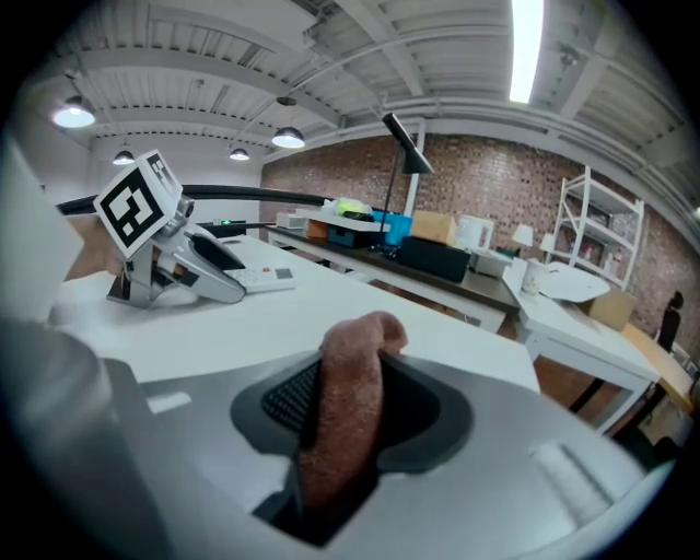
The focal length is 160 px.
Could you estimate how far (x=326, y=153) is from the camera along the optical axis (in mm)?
3281

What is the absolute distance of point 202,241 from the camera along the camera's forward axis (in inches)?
7.19

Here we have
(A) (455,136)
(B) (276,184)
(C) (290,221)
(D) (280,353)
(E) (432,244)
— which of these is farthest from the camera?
(B) (276,184)

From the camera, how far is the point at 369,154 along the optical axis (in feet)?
8.895

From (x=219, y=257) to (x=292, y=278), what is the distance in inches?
4.72

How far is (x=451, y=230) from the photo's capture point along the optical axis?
44.9cm

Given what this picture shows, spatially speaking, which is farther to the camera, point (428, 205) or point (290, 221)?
point (428, 205)

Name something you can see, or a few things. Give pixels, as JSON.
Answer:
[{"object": "reddish-brown cloth", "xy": [353, 404]}]

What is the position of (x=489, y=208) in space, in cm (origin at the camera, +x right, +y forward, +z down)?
(190.9, 180.1, -90.3)

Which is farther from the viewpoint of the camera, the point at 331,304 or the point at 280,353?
the point at 331,304

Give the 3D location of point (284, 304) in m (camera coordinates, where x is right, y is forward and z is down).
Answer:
(-0.085, 0.199, 0.040)

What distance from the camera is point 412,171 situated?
566 millimetres

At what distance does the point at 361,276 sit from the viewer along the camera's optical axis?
210.5 centimetres

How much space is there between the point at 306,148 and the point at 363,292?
4.819m

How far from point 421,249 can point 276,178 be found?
19.093 ft

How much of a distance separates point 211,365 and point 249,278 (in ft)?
0.438

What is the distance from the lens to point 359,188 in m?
3.001

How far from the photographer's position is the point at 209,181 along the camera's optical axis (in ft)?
11.741
